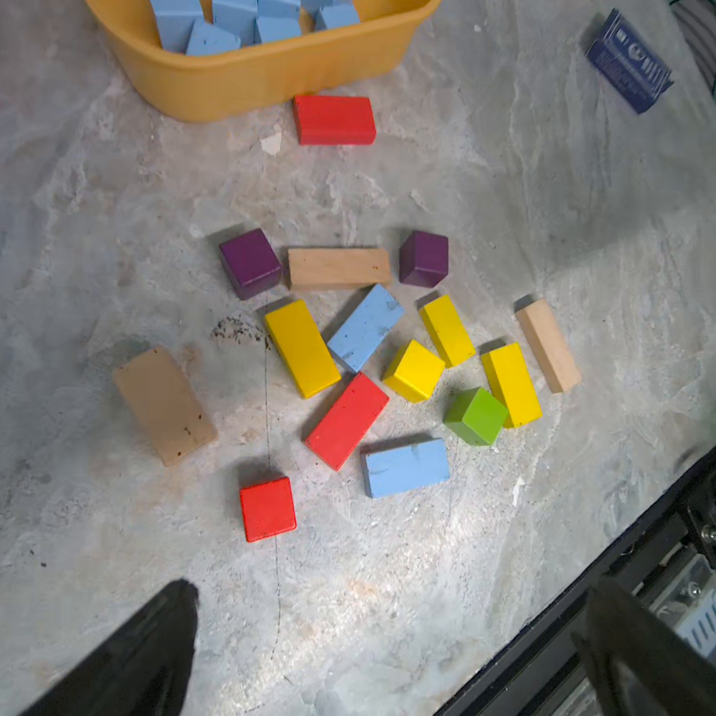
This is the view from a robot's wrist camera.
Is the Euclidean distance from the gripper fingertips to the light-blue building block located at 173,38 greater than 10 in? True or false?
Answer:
True.
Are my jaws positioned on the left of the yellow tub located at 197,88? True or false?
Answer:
False.
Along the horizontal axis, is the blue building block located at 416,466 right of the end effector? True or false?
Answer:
True.
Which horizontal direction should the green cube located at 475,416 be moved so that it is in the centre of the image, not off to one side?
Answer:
Left.
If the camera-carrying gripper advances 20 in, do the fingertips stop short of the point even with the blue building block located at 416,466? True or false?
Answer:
False.
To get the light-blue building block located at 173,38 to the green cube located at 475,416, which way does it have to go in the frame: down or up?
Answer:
Down.
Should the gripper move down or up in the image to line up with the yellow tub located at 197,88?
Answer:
Up.
